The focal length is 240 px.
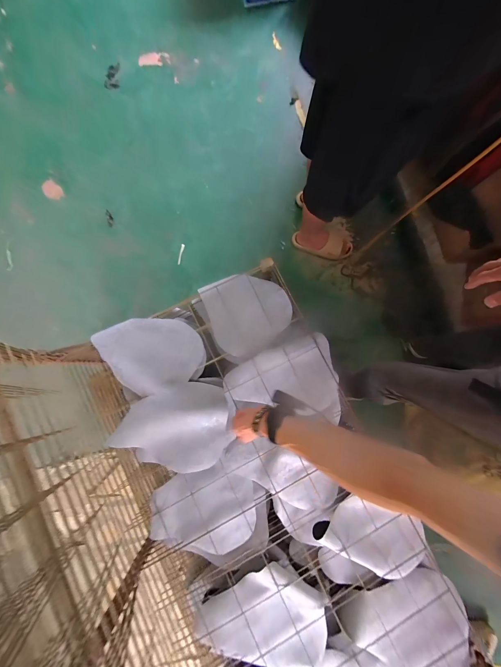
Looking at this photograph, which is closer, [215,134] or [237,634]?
[237,634]

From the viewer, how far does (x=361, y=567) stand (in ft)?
2.263

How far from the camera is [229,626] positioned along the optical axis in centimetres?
64.8

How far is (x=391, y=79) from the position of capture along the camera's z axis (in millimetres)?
564

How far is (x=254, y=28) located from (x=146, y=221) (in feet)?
5.015

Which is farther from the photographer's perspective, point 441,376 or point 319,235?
point 319,235

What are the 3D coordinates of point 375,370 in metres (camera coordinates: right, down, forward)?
(0.345, 0.099, 0.672)

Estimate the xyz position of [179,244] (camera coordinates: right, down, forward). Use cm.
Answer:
(-36.9, -47.2, 126.3)

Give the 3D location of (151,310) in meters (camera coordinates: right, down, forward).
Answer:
(-0.541, -0.137, 1.337)

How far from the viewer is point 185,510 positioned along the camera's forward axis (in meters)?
0.671

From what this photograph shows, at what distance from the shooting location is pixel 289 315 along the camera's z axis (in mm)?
729

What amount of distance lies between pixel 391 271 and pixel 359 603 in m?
1.274

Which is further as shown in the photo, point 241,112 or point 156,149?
point 156,149

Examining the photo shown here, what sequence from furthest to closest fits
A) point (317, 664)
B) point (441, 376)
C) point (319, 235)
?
point (319, 235) → point (317, 664) → point (441, 376)

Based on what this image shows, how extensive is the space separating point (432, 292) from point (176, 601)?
5.066ft

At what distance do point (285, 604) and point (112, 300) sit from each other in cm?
138.3

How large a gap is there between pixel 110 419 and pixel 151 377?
0.202m

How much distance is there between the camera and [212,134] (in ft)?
4.405

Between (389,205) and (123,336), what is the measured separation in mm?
1268

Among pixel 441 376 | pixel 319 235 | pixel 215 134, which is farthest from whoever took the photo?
pixel 215 134

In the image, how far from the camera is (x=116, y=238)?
49.70 inches

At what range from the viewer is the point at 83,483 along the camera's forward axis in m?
1.178

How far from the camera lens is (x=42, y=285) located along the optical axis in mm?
1260
